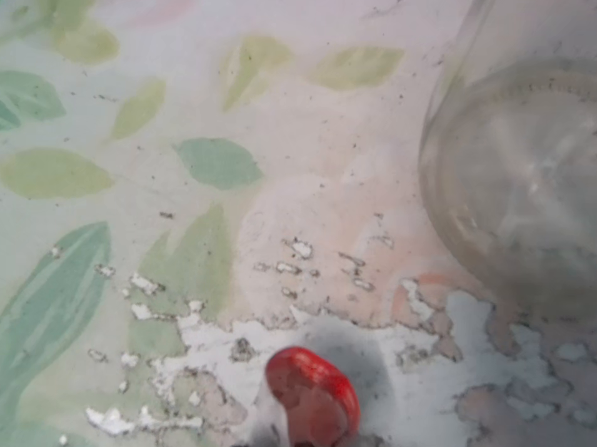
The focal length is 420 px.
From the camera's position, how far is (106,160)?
126mm

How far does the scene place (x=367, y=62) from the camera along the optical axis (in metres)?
0.142

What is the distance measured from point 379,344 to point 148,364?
6.0 centimetres

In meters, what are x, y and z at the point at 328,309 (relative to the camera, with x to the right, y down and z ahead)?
(0.007, 0.021, 0.112)

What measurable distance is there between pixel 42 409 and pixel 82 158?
6.8cm

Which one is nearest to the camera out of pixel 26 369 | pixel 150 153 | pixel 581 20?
pixel 26 369

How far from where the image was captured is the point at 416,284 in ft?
0.379

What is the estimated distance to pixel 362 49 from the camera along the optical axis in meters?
0.144

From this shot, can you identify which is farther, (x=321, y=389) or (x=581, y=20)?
(x=581, y=20)

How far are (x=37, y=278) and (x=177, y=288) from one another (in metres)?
0.040

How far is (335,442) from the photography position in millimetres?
101

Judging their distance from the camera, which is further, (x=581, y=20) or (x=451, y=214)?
(x=581, y=20)

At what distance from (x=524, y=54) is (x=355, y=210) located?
77 millimetres

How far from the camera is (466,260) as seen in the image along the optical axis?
118 millimetres

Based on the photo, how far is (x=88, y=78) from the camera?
13.7cm

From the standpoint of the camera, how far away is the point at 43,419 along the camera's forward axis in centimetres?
10.0

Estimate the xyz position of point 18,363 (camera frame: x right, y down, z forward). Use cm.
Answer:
(-7.4, 3.4, 10.5)

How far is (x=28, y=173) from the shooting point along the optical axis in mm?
124

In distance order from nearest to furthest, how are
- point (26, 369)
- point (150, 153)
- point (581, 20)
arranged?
point (26, 369), point (150, 153), point (581, 20)

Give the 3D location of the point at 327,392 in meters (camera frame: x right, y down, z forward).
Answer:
(0.007, 0.039, 0.105)

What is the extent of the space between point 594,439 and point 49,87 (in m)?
0.180

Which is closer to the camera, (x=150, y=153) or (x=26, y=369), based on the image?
(x=26, y=369)

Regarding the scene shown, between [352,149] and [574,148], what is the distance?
0.064 m
